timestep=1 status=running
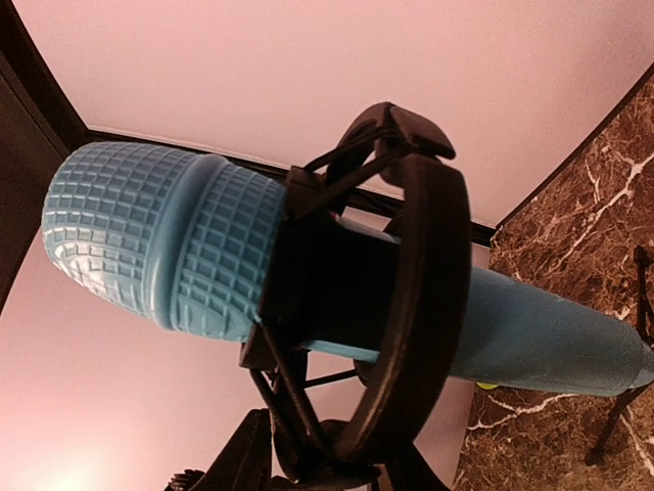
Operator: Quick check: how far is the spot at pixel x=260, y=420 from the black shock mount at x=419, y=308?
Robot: around 5.9 cm
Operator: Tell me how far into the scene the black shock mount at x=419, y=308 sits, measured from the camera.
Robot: around 4.9 cm
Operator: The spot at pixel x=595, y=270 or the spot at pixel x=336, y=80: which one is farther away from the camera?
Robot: the spot at pixel x=336, y=80
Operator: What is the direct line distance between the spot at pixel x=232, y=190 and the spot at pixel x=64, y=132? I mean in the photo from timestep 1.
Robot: around 309.1 cm
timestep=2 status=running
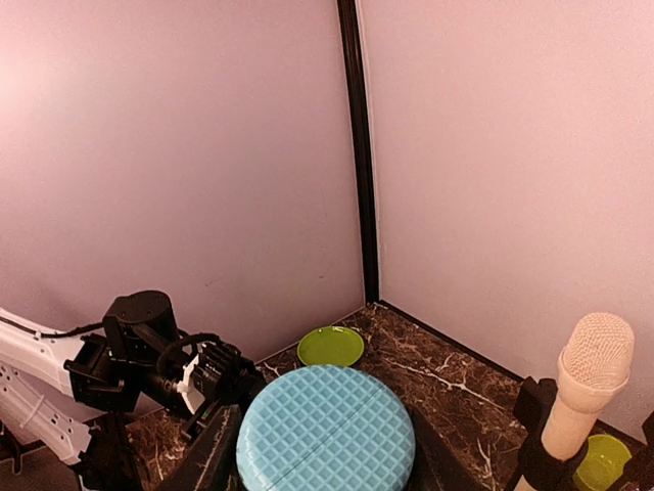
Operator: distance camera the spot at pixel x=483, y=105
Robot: around 53.1 cm
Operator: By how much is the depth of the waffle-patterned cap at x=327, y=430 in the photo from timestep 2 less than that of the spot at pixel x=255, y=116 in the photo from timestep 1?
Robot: 48.7 cm
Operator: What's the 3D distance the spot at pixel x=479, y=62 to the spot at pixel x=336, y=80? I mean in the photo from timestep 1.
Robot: around 19.3 cm
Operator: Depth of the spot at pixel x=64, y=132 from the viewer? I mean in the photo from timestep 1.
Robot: around 222.2 cm
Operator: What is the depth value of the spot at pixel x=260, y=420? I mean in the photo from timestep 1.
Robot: around 8.4 cm
